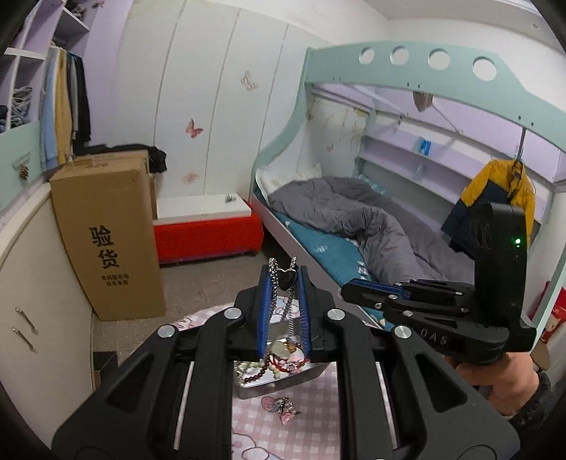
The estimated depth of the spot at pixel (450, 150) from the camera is 133.0cm.
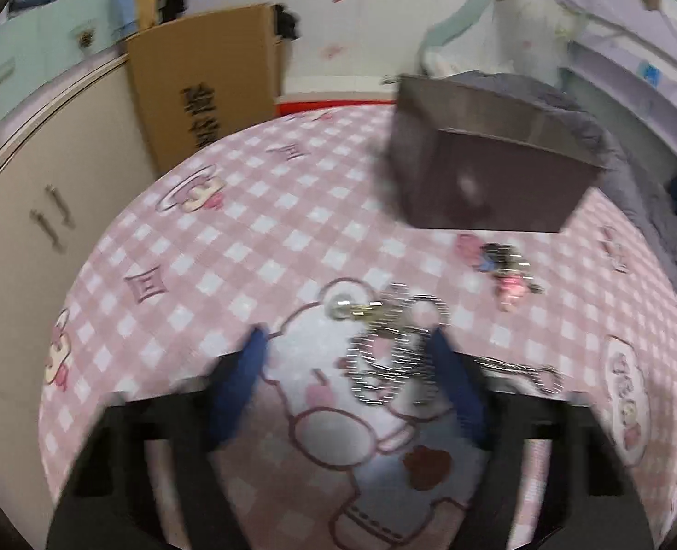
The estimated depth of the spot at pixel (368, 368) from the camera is 11.8cm.
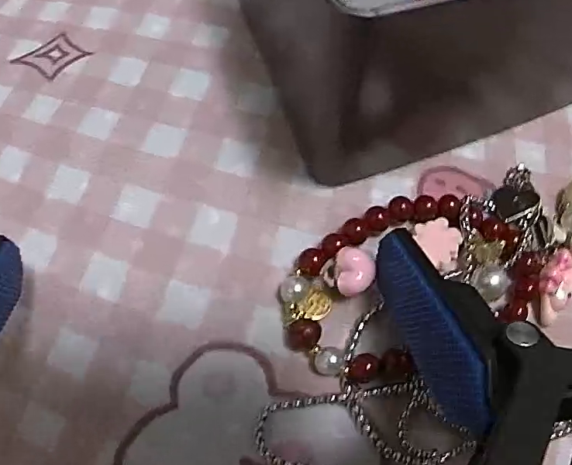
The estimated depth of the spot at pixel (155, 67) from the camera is 15.7cm.
